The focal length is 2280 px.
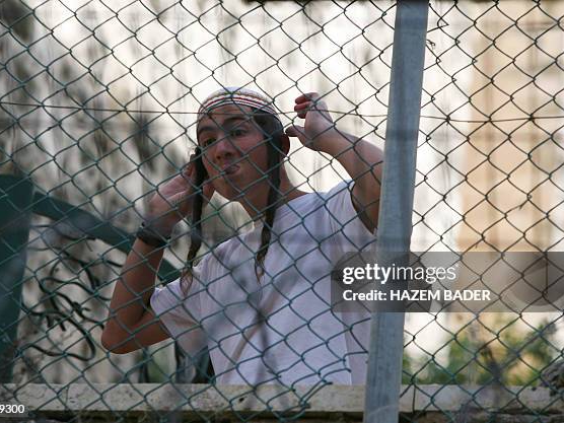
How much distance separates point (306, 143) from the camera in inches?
252

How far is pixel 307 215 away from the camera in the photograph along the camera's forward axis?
260 inches

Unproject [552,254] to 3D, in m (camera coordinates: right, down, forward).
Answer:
(0.82, 0.13, 6.93)

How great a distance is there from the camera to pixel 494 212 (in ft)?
22.1

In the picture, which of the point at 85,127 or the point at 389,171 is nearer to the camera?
the point at 389,171

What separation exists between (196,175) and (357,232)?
534mm

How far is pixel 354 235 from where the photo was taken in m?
6.52

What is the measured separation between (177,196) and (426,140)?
0.75 m

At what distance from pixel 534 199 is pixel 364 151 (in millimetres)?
619

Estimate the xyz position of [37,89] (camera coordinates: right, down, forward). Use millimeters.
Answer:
(-1149, -571, 10707)

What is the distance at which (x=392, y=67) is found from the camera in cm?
630

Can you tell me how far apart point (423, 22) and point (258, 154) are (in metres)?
0.67

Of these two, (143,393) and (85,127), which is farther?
(85,127)

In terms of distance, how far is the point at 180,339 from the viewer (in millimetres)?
6761

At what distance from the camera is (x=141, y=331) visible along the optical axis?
23.0 feet

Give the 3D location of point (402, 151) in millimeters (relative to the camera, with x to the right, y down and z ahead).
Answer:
(323, -161, 6142)

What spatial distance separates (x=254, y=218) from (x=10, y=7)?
6.71 feet

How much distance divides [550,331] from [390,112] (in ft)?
2.87

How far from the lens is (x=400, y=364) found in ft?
19.7

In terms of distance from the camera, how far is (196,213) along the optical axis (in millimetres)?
6726

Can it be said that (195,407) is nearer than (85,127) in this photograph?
Yes
